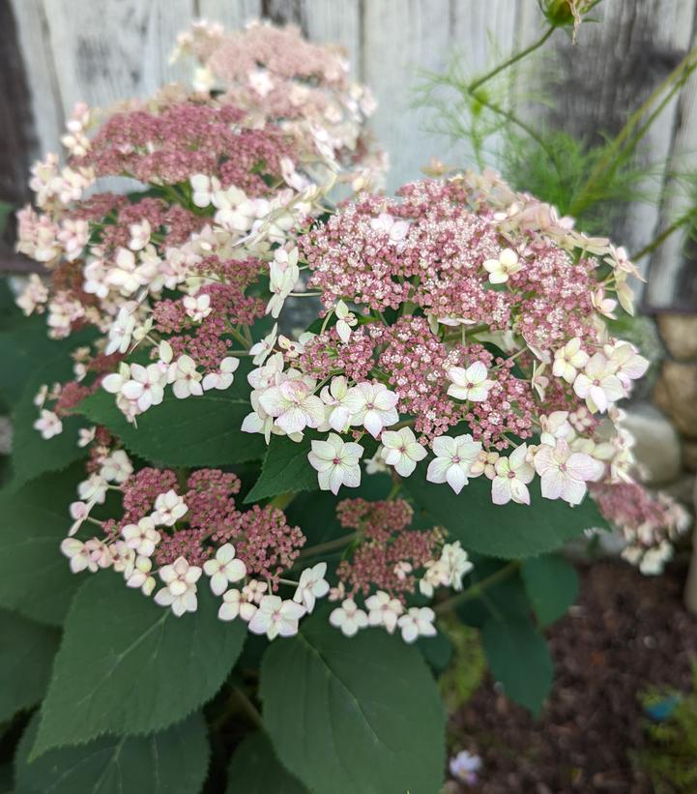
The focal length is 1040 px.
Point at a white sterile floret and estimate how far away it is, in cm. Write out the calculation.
Pixel: (311, 586)
Opposite edges: (303, 605), (322, 563)
Apparent span = sqrt((322 - 303)^2 + (605 - 563)^2) = 46 px
Real span: about 1.6 cm
Depth = focal length * real span / apparent span = 1040 * 1.6 / 46 = 36.2 cm
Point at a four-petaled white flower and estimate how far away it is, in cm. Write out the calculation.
Pixel: (566, 472)
Opposite edges: (534, 458), (595, 481)
Apparent span = sqrt((595 - 534)^2 + (481 - 458)^2) = 65 px
Real span: about 2.0 cm
Depth = focal length * real span / apparent span = 1040 * 2.0 / 65 = 32.0 cm
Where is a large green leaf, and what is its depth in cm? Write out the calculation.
Pixel: (132, 664)
Opposite edges: (42, 707), (241, 622)
Apparent span = sqrt((241 - 42)^2 + (707 - 622)^2) = 216 px
Real span: about 7.7 cm
Depth = focal length * real span / apparent span = 1040 * 7.7 / 216 = 37.1 cm
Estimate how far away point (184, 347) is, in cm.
34.4
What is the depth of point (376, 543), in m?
0.380
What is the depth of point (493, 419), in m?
0.314
